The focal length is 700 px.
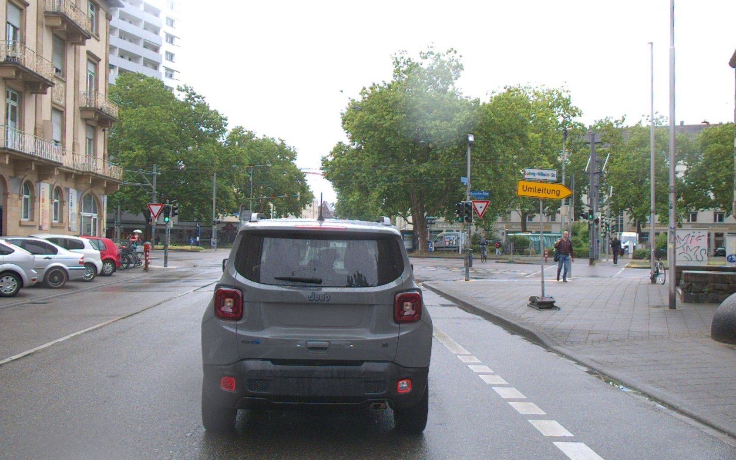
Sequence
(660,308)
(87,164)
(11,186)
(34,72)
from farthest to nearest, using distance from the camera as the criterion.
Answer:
1. (87,164)
2. (34,72)
3. (11,186)
4. (660,308)

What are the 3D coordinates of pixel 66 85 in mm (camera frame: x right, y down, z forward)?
(-16122, -7348, 37630)

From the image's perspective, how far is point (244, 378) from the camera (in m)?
4.89

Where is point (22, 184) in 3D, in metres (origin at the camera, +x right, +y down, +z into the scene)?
(-15.84, -1.98, 32.27)

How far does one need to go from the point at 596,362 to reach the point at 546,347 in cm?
150

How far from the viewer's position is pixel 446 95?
254 feet

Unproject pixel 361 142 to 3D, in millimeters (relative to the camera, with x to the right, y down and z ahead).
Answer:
(-786, -9241, 78282)

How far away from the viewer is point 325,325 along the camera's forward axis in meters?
4.94

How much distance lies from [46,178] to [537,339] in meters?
29.4

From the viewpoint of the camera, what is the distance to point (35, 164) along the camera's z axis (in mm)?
32876

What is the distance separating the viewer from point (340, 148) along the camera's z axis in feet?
253

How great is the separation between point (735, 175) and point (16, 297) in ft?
67.9

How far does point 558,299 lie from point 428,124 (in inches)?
2084

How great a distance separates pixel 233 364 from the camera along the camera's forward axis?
492 cm

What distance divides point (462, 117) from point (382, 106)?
29.1ft

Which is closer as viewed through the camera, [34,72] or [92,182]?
[34,72]

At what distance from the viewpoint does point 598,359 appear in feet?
30.9

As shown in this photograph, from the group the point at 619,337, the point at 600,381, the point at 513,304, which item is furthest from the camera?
the point at 513,304

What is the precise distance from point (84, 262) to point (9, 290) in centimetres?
373

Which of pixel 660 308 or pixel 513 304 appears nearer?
pixel 660 308

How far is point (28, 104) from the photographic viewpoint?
33000 millimetres

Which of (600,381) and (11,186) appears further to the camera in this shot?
(11,186)

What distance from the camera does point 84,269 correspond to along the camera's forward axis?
21.7m
